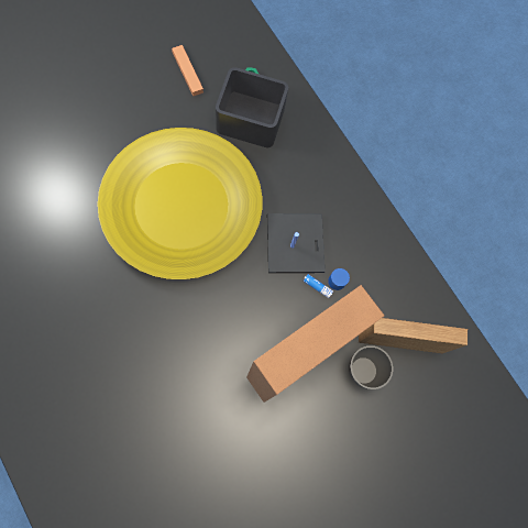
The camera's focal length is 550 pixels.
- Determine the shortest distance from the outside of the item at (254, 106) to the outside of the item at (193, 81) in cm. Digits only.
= 4
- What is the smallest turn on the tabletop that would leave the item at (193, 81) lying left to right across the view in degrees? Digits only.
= 66
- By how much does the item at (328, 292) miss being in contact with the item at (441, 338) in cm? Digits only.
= 7
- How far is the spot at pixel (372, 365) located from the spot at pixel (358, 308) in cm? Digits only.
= 24
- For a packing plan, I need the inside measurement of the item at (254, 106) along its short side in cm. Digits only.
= 8
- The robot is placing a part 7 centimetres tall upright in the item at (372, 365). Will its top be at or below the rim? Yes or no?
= No.
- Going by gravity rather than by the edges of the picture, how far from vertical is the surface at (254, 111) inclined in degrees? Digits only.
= 90
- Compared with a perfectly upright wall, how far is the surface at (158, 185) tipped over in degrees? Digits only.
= 90
